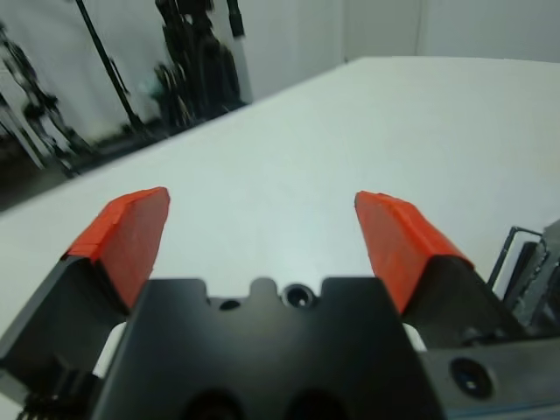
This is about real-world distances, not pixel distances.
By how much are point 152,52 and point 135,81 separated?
12.54 inches

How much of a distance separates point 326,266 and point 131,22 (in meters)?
2.961

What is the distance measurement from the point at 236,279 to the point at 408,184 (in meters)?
0.233

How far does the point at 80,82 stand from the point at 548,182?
9.939 ft

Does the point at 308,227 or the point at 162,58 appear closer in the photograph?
the point at 308,227

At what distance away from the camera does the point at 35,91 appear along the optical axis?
5.935ft

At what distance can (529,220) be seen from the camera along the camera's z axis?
0.238m

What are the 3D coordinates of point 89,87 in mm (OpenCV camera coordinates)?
(-1557, -1193, 2344)

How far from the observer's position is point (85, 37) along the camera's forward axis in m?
2.164

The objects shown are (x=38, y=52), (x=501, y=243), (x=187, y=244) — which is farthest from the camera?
(x=38, y=52)

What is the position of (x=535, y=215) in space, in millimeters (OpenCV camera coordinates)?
(258, -4, 242)

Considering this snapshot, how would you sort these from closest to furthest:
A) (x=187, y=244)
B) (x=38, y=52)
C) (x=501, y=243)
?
(x=501, y=243) < (x=187, y=244) < (x=38, y=52)

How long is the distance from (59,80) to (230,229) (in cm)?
284.1

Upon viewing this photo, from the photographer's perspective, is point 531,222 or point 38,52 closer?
point 531,222

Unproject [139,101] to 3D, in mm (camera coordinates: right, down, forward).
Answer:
(-1212, -1167, 2578)

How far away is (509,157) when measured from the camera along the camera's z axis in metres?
0.329

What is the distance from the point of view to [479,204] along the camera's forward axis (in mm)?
270

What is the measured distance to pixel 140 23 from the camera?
230.7 centimetres

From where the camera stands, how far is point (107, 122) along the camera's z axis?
2.538 meters

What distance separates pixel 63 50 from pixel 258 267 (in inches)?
114.07

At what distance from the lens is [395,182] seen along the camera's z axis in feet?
1.065

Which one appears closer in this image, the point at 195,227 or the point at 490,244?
the point at 490,244

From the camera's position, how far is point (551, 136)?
0.354 meters
